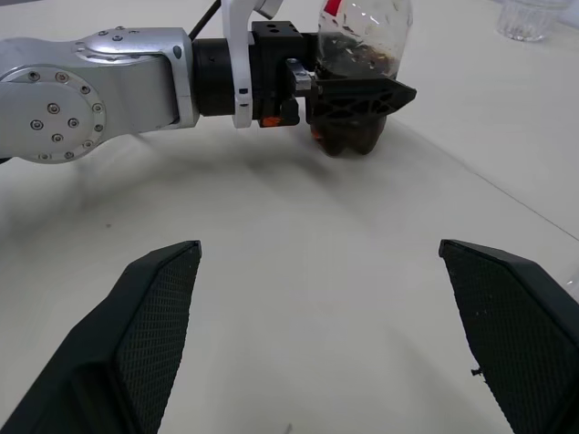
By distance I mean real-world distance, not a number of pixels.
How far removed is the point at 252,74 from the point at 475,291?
0.185 metres

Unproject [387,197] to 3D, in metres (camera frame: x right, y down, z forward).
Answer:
(0.072, -0.014, 0.265)

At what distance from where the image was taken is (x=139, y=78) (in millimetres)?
206

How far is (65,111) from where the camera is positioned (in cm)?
19.3

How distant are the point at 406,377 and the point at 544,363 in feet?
0.394

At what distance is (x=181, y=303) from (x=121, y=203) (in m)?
0.196

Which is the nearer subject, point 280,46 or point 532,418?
point 532,418

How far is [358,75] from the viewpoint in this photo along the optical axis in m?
0.230

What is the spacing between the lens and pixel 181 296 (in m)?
0.087

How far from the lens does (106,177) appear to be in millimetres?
273

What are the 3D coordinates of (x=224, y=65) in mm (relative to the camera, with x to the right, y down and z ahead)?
(-39, -92, 218)

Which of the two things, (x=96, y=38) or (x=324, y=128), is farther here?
(x=324, y=128)

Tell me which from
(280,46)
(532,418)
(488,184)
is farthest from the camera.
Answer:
(488,184)

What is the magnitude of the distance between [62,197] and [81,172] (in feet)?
0.087

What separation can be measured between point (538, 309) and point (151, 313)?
72mm

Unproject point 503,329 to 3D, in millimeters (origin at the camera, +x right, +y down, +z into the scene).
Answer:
(45, 24, 75)

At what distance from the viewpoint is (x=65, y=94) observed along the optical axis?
0.189m

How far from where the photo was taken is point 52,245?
0.230 m

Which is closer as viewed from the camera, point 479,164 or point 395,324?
point 395,324

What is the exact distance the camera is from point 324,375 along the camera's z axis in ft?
0.573

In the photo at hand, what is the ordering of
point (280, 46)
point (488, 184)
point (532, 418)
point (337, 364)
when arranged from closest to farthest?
1. point (532, 418)
2. point (337, 364)
3. point (280, 46)
4. point (488, 184)

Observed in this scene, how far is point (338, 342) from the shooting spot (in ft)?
0.612

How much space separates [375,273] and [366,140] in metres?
0.111
